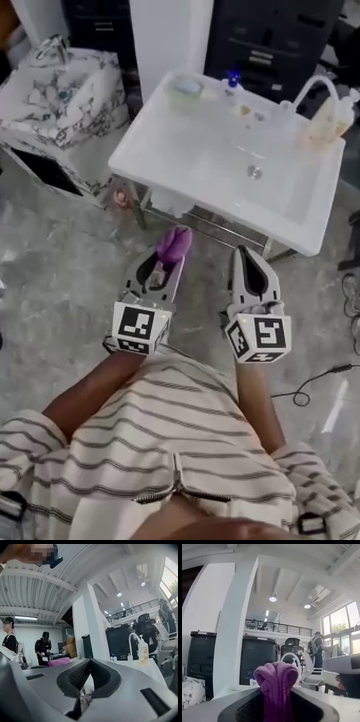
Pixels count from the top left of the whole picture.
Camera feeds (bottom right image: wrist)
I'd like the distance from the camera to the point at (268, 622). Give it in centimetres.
636

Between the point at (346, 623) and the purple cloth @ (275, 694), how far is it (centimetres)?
610

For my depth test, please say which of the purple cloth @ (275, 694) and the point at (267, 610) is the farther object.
point at (267, 610)

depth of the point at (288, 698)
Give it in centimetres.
8

